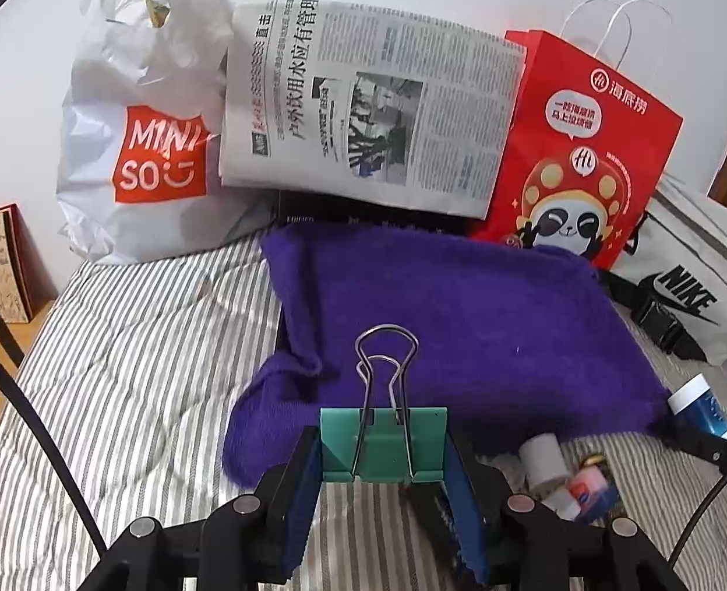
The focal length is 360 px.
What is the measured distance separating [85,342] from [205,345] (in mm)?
116

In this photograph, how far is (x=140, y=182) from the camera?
244 millimetres

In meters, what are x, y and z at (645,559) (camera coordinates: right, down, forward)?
(0.057, 0.051, 0.040)

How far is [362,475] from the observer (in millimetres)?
106

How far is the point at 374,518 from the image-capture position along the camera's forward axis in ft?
0.565

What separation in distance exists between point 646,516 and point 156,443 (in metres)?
0.364

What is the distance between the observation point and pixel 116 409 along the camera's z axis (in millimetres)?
197

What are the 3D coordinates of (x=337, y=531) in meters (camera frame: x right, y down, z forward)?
(-0.016, 0.127, 0.164)

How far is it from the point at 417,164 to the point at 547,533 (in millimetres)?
320

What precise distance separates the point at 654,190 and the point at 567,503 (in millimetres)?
416

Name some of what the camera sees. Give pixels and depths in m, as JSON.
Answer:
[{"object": "green binder clip", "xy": [381, 444], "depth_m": 0.108}, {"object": "eraser", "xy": [592, 491], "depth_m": 0.166}, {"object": "red paper bag", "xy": [580, 156], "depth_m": 0.322}, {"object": "purple towel", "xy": [445, 313], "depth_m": 0.311}, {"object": "folded newspaper", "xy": [364, 109], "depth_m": 0.292}, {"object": "small white bottle", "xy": [544, 458], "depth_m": 0.188}]

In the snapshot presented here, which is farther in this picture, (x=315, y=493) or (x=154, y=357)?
(x=154, y=357)

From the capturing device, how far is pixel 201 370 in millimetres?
234

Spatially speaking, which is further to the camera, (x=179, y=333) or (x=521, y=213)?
(x=521, y=213)

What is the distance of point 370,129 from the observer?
0.983 feet

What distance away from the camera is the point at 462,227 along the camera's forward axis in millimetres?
383

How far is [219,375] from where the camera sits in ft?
0.764

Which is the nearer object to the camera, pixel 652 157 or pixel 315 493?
pixel 315 493
